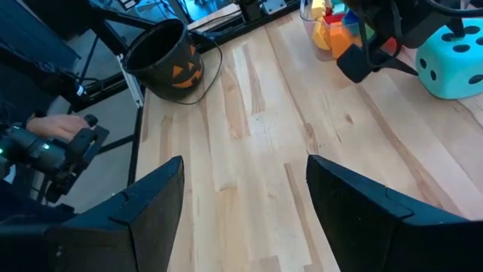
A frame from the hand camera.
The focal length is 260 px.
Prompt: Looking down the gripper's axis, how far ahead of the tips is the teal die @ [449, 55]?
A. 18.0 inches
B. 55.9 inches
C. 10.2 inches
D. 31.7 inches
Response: C

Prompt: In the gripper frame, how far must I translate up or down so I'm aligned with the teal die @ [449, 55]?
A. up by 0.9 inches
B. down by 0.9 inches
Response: A

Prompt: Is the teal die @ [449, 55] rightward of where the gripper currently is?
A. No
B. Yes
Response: B

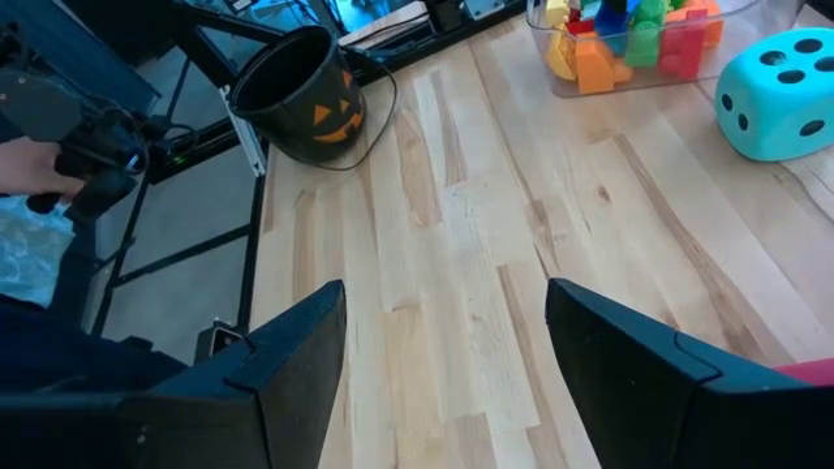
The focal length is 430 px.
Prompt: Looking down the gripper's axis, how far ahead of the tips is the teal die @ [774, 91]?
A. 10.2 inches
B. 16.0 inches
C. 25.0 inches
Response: A

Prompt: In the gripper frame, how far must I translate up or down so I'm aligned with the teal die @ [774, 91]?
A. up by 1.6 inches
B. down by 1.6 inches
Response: A

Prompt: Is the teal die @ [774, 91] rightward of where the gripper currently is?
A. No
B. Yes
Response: B

